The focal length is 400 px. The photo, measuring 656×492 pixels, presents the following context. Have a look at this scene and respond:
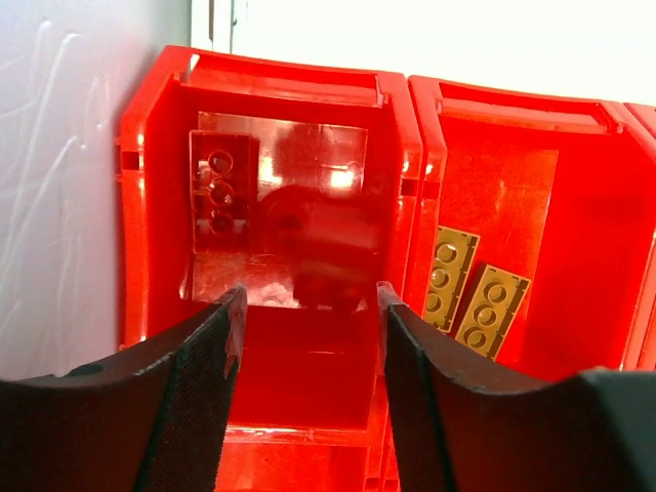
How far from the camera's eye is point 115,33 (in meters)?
0.154

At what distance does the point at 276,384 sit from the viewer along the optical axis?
21.3cm

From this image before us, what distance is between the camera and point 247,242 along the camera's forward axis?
236mm

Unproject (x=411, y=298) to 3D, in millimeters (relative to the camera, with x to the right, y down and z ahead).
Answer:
(37, 22, 177)

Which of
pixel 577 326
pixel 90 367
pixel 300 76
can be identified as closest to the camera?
pixel 90 367

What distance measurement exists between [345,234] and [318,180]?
0.036 metres

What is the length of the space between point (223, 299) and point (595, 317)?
196 millimetres

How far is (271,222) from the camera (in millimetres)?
238

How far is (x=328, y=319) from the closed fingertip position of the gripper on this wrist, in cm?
10.7

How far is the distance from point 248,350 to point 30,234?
0.500ft

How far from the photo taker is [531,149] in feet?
0.781

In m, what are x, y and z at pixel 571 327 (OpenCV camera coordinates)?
(0.141, 0.045, 0.229)

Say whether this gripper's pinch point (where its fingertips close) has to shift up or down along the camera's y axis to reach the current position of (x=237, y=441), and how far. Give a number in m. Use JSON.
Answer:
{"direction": "down", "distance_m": 0.073}

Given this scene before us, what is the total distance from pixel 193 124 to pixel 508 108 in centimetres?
16.7

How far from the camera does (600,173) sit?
0.213 m

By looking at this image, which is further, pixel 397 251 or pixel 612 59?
pixel 612 59

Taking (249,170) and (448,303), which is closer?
(249,170)

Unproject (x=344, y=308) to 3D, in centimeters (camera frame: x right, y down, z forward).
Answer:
(1.2, 3.7, 25.3)

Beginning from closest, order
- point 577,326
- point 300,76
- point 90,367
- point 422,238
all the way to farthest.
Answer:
point 90,367
point 422,238
point 300,76
point 577,326

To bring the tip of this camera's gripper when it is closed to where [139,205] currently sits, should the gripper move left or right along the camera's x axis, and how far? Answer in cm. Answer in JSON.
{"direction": "left", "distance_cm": 7.0}

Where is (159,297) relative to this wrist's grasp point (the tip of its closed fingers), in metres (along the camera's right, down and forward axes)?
(-0.072, 0.005, 0.036)

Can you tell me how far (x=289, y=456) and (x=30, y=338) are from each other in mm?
213

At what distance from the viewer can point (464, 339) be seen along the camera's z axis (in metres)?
0.259

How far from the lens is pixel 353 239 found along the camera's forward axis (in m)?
0.245

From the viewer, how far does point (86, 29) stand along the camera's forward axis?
0.438 feet

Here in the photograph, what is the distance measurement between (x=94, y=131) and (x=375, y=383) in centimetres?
15.5
